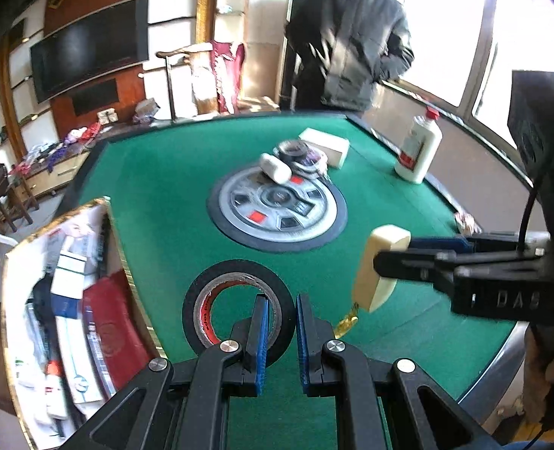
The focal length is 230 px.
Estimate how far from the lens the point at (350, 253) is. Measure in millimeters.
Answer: 321 millimeters
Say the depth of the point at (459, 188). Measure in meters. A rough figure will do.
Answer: 0.99 meters
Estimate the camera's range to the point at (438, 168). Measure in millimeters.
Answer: 1100 millimeters
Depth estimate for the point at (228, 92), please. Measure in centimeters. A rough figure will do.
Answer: 113 centimeters
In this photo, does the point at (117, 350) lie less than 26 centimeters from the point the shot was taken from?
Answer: yes
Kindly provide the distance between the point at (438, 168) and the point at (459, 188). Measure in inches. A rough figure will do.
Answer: 7 inches
